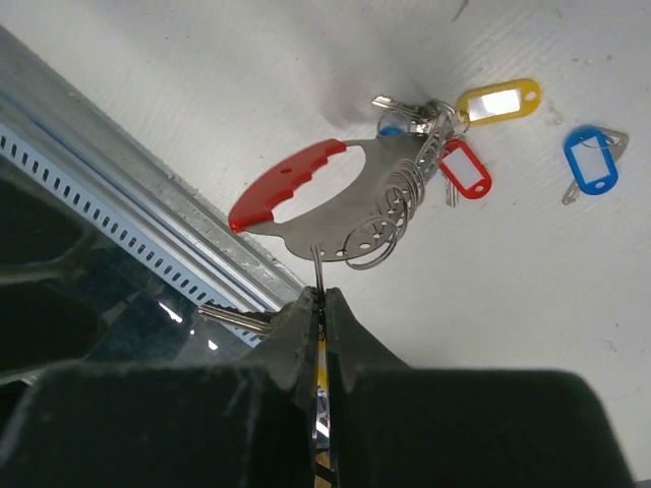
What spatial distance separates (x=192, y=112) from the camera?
0.972ft

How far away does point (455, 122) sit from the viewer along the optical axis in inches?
10.04

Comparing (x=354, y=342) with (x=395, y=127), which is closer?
(x=354, y=342)

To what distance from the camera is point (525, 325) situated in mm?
336

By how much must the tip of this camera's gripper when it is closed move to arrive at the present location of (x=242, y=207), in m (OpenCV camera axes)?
(-0.038, -0.036, 0.038)

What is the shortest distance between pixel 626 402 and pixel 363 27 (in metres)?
0.391

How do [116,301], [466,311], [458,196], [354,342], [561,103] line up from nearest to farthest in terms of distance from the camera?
[354,342] → [561,103] → [458,196] → [466,311] → [116,301]

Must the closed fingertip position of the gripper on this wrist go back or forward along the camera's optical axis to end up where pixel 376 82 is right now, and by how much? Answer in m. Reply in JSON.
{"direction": "forward", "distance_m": 0.104}

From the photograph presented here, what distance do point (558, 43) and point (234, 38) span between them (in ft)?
0.641

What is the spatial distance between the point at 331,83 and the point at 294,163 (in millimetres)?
85

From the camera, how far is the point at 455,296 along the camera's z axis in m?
0.336

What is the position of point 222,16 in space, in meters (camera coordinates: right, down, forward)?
(-0.067, -0.148, 0.252)

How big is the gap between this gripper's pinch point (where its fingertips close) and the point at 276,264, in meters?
0.223

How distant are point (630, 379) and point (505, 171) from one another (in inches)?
9.19

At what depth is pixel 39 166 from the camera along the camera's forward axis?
14.46 inches

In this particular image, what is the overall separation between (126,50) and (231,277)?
210 millimetres

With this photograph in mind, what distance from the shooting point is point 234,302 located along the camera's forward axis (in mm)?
410

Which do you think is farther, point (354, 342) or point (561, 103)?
point (561, 103)

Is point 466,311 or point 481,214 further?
point 466,311

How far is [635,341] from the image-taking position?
317 mm

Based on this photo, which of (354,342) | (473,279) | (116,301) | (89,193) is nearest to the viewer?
(354,342)

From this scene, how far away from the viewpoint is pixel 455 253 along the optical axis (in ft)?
1.022

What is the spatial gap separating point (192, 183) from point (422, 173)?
0.211m

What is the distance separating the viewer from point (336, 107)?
0.880ft

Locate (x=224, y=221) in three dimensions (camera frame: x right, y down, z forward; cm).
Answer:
(-9.1, -2.3, 35.2)

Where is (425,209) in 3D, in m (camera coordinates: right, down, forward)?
(0.074, -0.028, 0.296)

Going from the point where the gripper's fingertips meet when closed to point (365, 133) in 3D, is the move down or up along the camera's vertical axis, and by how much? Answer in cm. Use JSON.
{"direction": "up", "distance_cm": 9.6}
